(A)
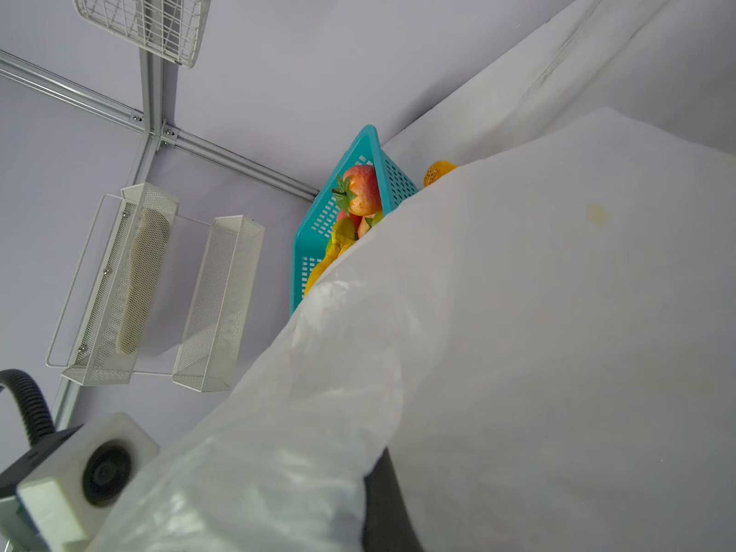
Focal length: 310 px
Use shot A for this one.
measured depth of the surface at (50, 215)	57.1 centimetres
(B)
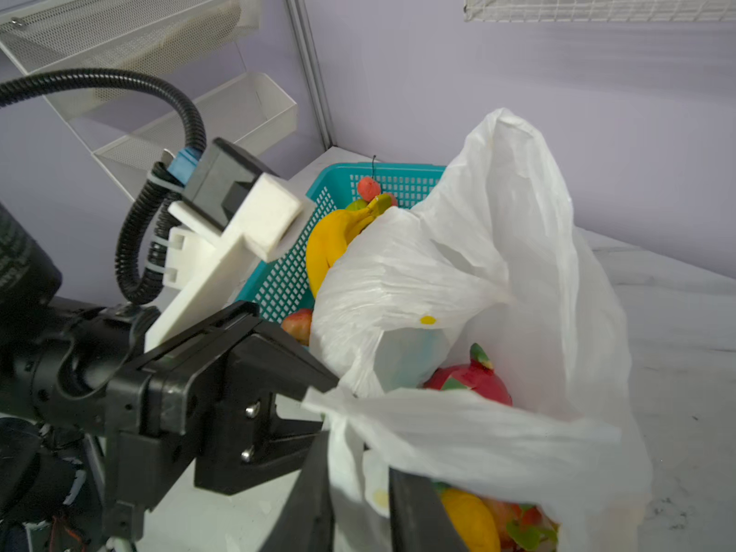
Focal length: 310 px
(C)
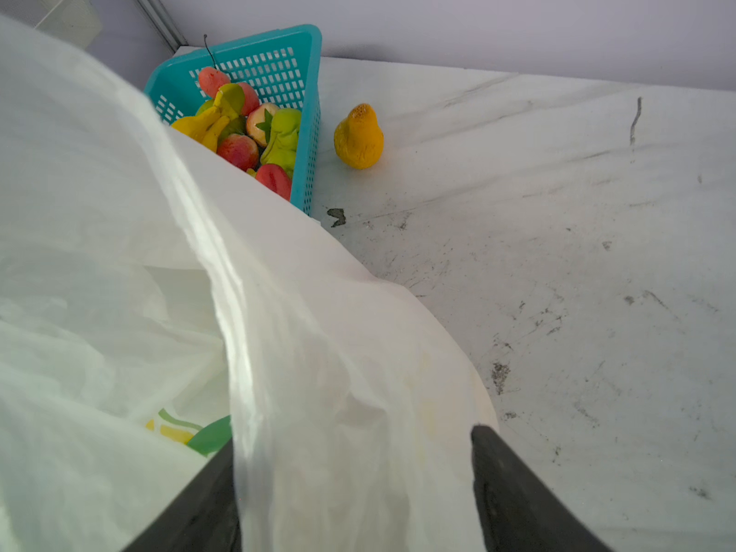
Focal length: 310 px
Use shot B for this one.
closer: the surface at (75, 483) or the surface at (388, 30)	the surface at (75, 483)
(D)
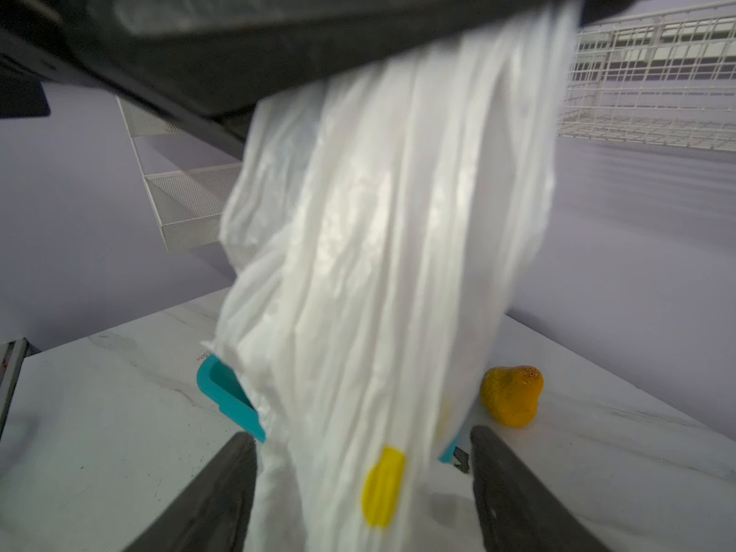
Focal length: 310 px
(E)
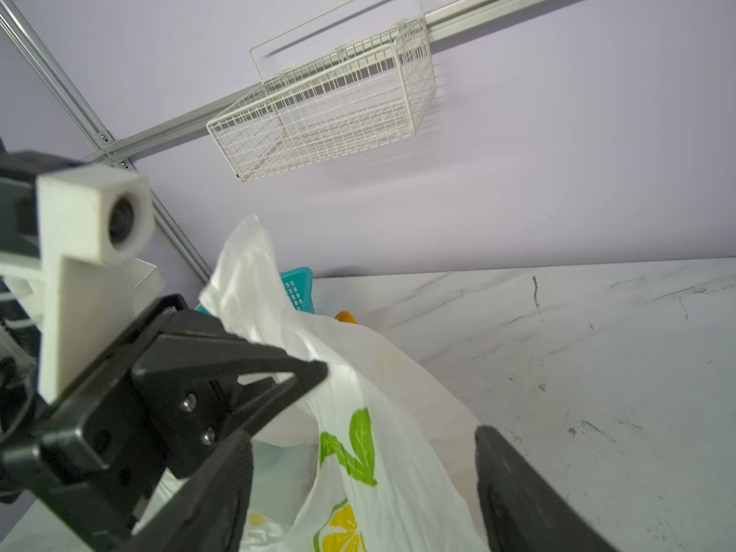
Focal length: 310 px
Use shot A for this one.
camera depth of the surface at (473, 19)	37.1 centimetres
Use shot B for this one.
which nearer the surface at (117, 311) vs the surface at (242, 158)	the surface at (242, 158)
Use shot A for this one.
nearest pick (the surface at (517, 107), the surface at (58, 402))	the surface at (517, 107)
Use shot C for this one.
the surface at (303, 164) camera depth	31.0 centimetres
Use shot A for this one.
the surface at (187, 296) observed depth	68.1 centimetres
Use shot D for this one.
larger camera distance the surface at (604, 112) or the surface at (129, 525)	the surface at (604, 112)
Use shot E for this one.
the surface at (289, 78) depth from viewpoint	46.3 centimetres
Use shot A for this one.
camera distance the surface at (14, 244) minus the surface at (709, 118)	32.6 centimetres
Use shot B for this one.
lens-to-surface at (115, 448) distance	11.0 centimetres
